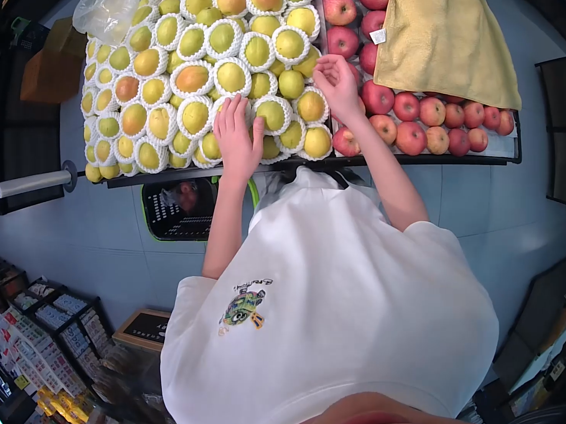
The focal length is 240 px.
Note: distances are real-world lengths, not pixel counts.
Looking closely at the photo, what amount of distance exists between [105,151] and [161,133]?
20.9 cm

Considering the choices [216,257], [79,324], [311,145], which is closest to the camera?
[216,257]

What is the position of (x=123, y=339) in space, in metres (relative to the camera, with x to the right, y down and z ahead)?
(-1.210, 1.010, 1.319)

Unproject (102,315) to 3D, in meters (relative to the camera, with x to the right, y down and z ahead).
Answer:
(-1.884, 1.135, 1.779)

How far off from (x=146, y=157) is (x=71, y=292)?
2.746 meters

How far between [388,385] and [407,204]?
326mm

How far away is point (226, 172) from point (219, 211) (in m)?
0.079

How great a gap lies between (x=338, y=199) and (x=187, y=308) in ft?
1.025

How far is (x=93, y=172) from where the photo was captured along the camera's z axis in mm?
556

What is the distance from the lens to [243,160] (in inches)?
17.20

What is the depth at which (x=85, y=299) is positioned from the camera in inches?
68.81

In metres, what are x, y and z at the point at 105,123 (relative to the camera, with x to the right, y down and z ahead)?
(-0.454, -0.226, 0.448)

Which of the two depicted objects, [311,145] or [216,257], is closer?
[216,257]

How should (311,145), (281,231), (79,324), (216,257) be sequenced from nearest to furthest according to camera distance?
(281,231)
(216,257)
(311,145)
(79,324)

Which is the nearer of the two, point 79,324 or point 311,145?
point 311,145

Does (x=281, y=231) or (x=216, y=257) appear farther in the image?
(x=216, y=257)

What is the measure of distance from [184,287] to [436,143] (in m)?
0.663

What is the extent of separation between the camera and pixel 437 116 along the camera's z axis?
479 millimetres

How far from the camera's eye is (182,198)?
1.453m

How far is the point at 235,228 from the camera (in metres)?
0.454

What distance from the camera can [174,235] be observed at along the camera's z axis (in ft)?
4.244

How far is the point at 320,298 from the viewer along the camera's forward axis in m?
0.251

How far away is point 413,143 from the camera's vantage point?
0.484m
